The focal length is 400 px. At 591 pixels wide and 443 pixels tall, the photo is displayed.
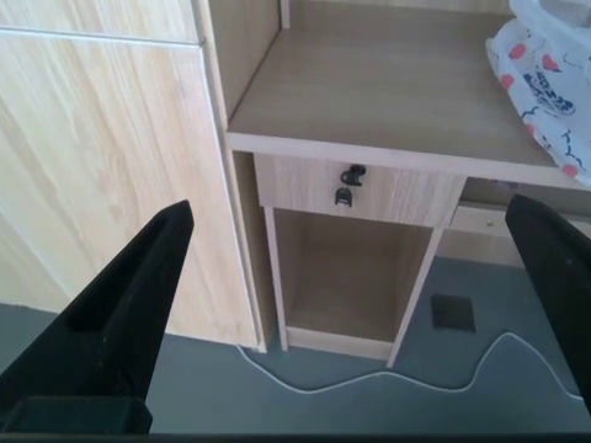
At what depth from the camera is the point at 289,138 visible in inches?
21.07

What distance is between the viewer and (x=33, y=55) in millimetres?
510

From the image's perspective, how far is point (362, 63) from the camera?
66.6 centimetres

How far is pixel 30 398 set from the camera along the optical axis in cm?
6.8

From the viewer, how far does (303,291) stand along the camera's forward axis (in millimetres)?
1043

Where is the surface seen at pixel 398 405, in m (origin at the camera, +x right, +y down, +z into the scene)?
(0.253, 0.455, 0.987)

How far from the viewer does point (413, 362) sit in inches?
41.33

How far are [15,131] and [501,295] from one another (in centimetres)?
120.9

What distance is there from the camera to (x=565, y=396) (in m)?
0.997

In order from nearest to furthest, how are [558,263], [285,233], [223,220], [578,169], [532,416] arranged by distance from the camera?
1. [558,263]
2. [578,169]
3. [223,220]
4. [285,233]
5. [532,416]

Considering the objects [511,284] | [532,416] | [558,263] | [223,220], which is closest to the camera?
[558,263]

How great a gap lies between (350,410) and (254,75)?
795 millimetres

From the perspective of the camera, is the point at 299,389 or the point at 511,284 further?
the point at 511,284

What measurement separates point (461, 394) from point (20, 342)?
1129 mm

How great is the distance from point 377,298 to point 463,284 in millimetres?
331

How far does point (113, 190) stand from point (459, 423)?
3.037 ft

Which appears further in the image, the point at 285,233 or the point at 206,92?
the point at 285,233

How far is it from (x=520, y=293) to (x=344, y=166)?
0.898 metres

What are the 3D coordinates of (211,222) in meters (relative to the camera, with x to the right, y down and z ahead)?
(-0.139, 0.002, 0.678)

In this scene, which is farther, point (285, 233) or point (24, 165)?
point (285, 233)

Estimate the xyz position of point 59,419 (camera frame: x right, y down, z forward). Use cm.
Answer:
(-3.8, 3.2, 6.5)

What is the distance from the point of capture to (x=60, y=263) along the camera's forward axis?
861 millimetres

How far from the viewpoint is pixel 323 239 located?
1132mm
